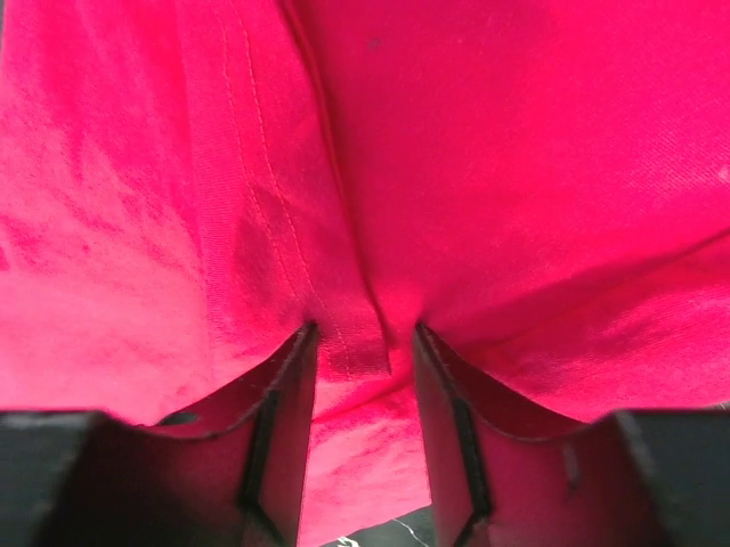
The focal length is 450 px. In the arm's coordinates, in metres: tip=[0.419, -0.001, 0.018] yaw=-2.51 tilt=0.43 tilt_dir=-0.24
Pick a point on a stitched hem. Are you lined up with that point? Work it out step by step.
Stitched hem: at (342, 331)
Spot straight below the gripper: (364, 336)
Offset right in the image ≈ -0.006 m
Offset up in the image ≈ 0.003 m
Image right, in the arm's axes = (cos(yaw), sin(yaw)) = (cos(-2.51), sin(-2.51)) = (-0.807, -0.590)
Image up, in the arm's axes = (-sin(yaw), cos(yaw)) = (0.590, -0.807)
Move = offset right × image right + offset up × image up = -0.006 × (-0.807, -0.590) + 0.003 × (0.590, -0.807) = (0.007, 0.001) m
Target = tip + move = (0.419, -0.001) + (0.007, 0.001) = (0.426, 0.000) m
Length of the move = √(0.007² + 0.001²) = 0.007 m
Lined up (within 0.02 m)? 0.007 < 0.02, so yes
